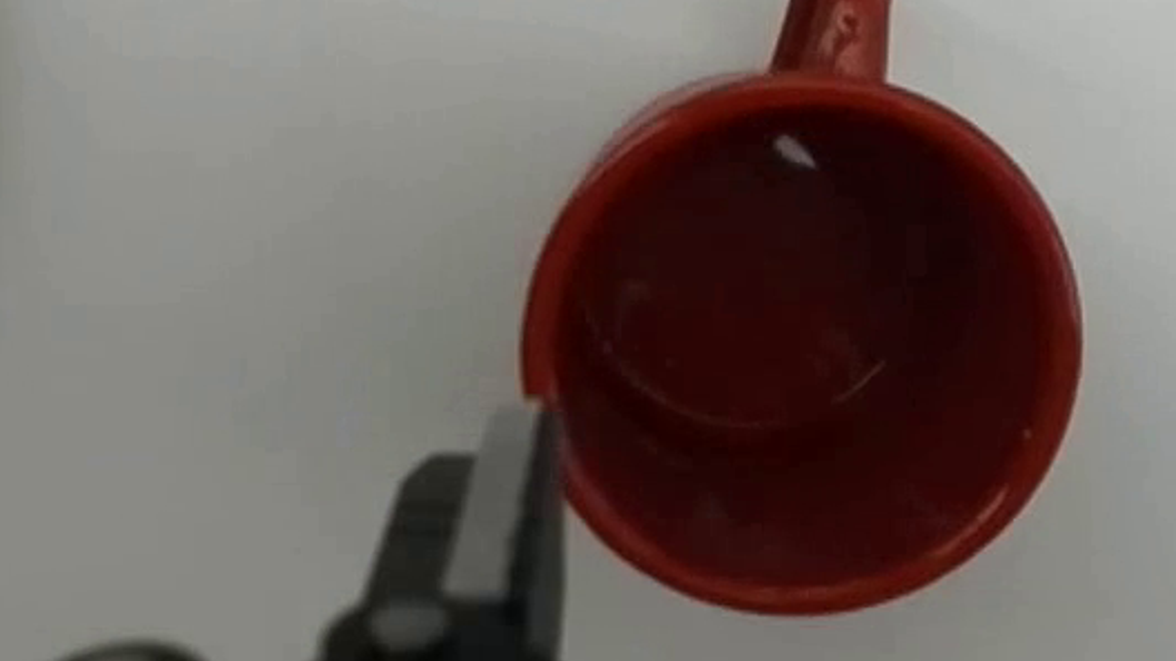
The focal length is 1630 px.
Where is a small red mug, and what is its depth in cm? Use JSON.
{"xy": [807, 294], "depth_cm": 34.5}
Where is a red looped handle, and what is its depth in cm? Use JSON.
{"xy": [836, 27], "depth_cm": 27.1}
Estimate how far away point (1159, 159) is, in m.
0.349
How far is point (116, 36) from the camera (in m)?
0.331
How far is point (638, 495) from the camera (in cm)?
29.4
